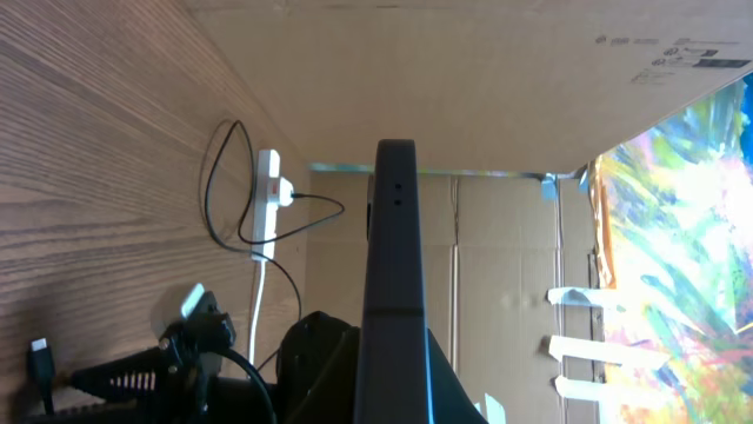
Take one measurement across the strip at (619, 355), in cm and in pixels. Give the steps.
Physical size ≈ 33.9 cm
Opposite edges: (550, 347), (667, 362)
Size in pixels = √((667 − 550)² + (362 − 347)²) = 118 px
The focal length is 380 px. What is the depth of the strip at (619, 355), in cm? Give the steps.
Distance from the camera = focal length × physical size ÷ size in pixels = 380 × 33.9 ÷ 118 = 109.2 cm
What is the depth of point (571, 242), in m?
1.14
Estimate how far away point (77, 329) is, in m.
0.30
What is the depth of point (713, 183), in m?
1.16
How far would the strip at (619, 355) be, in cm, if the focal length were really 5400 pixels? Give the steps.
Distance from the camera = focal length × physical size ÷ size in pixels = 5400 × 33.9 ÷ 118 = 1551.4 cm
